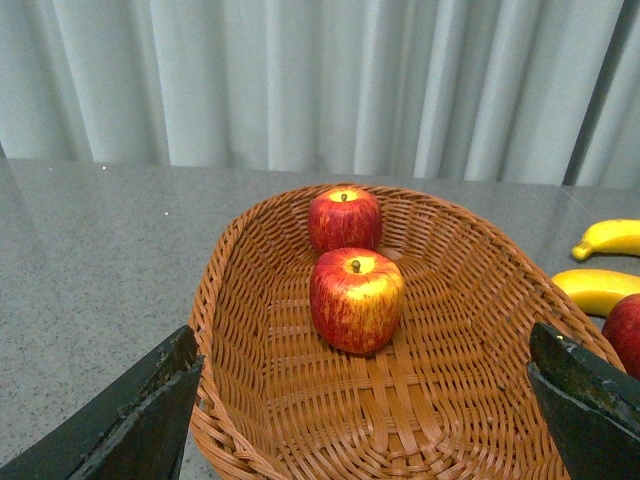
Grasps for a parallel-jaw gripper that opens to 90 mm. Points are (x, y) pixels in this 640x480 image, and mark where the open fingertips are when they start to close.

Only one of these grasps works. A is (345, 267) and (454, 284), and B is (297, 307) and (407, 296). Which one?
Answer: B

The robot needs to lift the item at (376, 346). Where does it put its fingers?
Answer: [[296, 299], [415, 308]]

